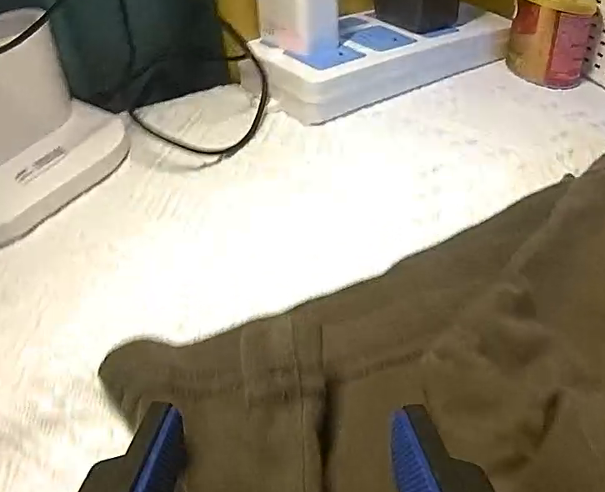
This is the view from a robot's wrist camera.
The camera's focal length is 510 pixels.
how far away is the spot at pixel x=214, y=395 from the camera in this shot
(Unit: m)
Roughly 0.128 m.
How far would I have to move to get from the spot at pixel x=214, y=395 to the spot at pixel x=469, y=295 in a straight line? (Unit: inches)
Roughly 3.4 in.
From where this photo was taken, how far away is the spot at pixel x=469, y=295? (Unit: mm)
Roughly 158 mm.
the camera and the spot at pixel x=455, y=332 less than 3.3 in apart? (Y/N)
N.
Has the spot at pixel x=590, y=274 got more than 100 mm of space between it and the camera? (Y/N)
Y.
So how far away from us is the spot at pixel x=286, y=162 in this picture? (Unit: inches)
Roughly 9.3 in.
